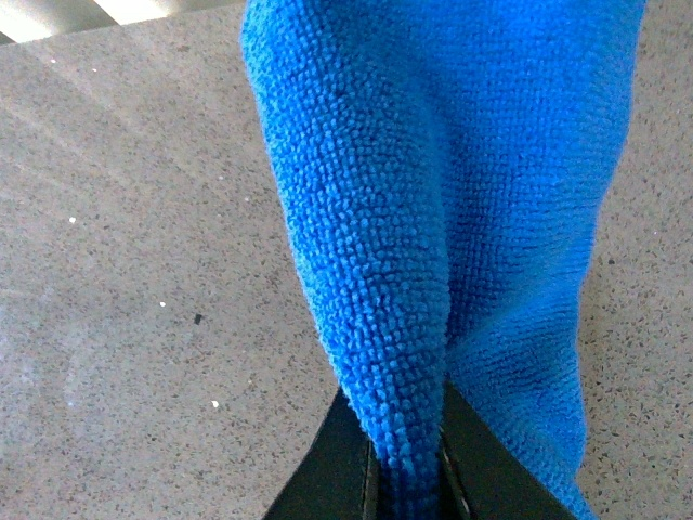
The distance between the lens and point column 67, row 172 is 39 cm.
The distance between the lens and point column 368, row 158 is 7 cm.
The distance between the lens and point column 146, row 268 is 34 cm.
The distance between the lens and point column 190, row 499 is 28 cm.
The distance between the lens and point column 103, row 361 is 33 cm.
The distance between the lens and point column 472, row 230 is 11 cm.
